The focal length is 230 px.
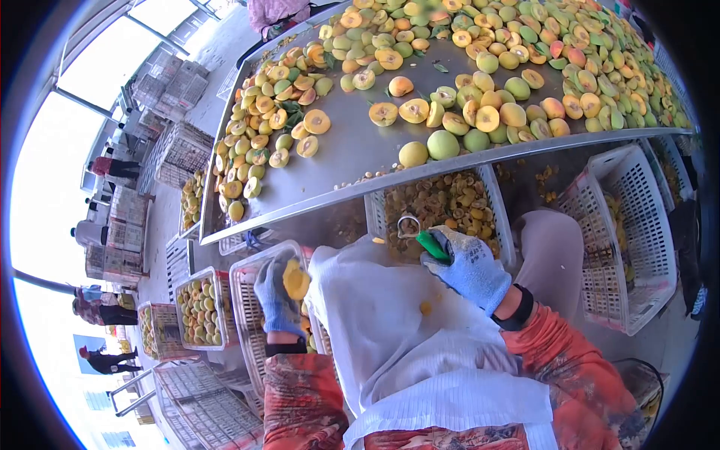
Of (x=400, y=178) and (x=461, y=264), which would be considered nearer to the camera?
(x=461, y=264)

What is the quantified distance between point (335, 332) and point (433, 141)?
41.9 centimetres

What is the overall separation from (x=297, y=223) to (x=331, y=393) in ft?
2.771

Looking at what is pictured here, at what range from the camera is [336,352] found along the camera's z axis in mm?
387

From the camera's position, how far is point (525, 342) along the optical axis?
21.8cm

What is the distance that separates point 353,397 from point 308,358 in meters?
0.139

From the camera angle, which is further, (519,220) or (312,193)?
(519,220)

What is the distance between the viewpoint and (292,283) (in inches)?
14.85

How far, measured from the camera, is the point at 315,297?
0.473 metres

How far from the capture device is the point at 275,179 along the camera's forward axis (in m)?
0.631

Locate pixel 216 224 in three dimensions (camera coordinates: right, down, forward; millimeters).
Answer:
(-528, -24, 714)

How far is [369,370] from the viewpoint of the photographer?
38.2cm

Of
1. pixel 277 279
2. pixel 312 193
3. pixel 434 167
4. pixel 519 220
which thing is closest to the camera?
pixel 277 279

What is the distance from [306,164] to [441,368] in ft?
1.843

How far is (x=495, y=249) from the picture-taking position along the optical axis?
568 millimetres

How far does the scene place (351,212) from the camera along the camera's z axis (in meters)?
0.961

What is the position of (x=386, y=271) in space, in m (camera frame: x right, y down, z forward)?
(0.049, 0.083, 0.463)

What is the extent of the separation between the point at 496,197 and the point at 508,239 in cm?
11.1

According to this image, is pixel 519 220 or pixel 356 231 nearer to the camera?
pixel 519 220

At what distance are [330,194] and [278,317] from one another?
26.6cm

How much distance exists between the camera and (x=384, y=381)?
0.336 m

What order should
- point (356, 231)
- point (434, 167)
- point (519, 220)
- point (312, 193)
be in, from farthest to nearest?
1. point (356, 231)
2. point (519, 220)
3. point (312, 193)
4. point (434, 167)

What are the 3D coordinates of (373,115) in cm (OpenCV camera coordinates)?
(2.5, -26.8, 48.8)
